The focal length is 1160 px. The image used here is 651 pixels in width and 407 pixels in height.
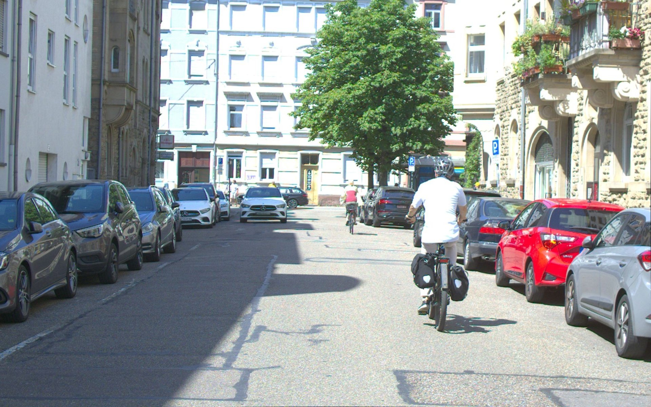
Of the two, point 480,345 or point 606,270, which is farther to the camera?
point 606,270

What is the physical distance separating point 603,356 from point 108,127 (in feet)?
120

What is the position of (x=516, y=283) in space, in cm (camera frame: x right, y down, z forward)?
(310, 134, 1866)

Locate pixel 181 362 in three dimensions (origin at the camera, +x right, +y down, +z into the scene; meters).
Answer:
(-1.21, 1.38, 9.91)

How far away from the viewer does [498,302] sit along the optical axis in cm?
1605

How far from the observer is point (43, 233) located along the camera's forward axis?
1334cm

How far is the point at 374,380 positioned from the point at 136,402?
205cm

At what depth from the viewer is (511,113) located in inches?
1648

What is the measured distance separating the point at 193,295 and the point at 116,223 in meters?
2.65

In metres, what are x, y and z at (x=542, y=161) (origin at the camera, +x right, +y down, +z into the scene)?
(7.04, -1.20, 37.28)

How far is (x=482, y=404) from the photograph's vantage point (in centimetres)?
828

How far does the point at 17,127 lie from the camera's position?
3017 cm

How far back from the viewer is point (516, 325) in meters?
13.4

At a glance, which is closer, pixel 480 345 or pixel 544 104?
pixel 480 345

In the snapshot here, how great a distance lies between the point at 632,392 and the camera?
9112 millimetres

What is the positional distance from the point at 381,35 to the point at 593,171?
1032 inches

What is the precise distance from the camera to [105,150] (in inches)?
1800

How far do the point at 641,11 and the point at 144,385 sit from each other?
21.2 m

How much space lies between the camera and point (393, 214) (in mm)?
44455

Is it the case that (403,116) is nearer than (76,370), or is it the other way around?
(76,370)

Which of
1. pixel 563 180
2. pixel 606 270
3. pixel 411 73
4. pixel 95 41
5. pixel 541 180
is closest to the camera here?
pixel 606 270

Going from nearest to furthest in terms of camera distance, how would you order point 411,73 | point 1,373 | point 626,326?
point 1,373 < point 626,326 < point 411,73

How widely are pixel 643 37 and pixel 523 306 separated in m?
11.3
